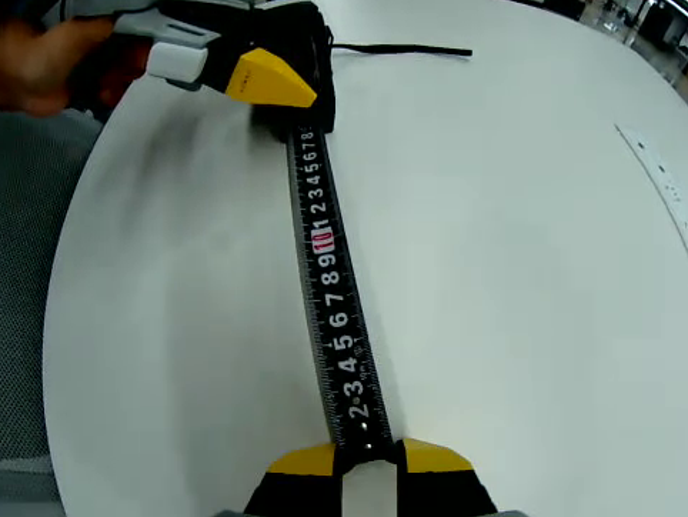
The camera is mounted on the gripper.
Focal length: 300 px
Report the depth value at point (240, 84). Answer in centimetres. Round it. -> 14cm
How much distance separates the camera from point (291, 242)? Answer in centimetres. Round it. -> 16cm
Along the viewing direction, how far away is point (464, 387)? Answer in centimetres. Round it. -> 12cm
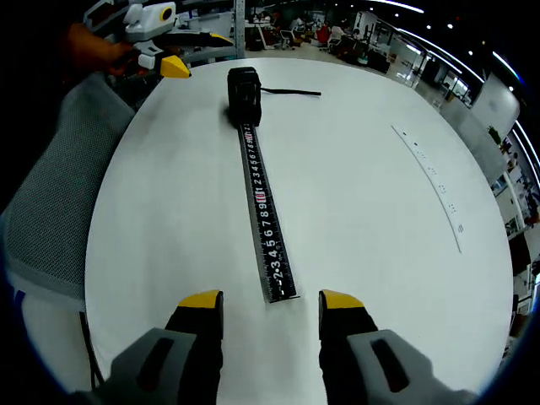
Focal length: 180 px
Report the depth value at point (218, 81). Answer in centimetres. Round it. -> 35cm
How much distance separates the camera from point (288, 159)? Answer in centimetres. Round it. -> 22cm
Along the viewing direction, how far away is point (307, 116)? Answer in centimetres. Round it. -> 27cm
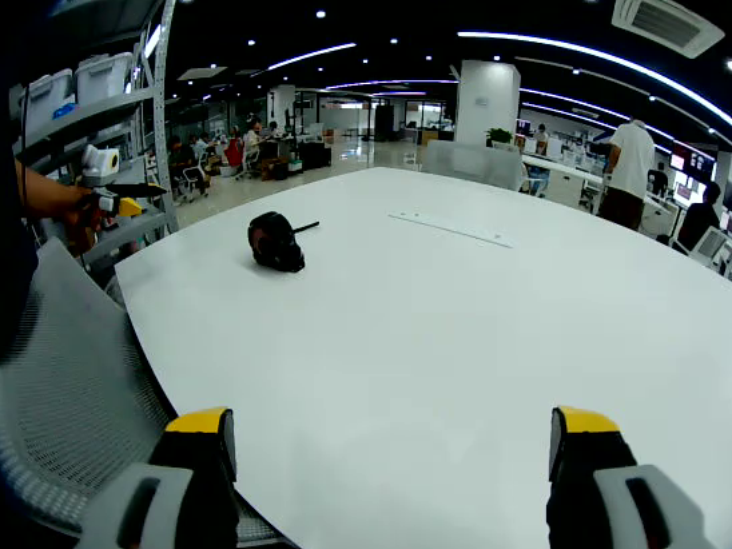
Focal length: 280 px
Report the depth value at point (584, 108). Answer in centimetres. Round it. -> 412cm
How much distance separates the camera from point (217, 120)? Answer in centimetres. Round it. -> 538cm
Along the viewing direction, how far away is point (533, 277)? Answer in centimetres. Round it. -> 43cm
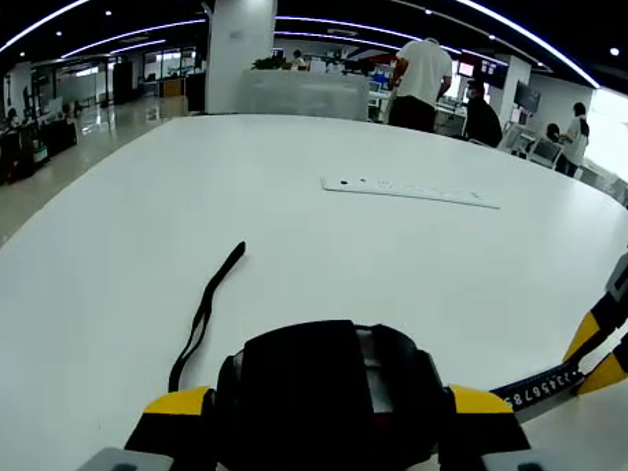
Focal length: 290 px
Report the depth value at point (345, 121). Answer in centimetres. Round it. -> 90cm
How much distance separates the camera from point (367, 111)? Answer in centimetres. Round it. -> 95cm
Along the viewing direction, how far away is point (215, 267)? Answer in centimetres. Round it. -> 23cm
